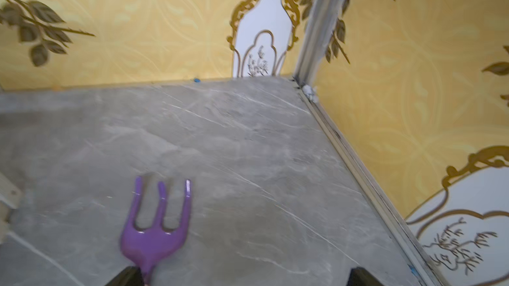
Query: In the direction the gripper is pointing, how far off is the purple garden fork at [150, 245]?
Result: Around 11.5cm.
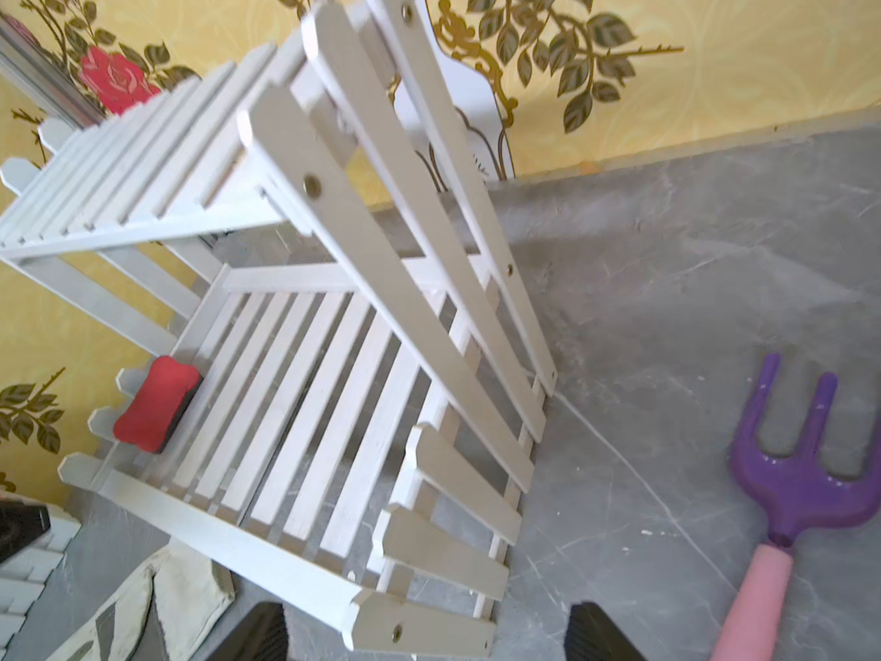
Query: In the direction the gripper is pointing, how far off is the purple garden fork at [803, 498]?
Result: Around 14.1cm.
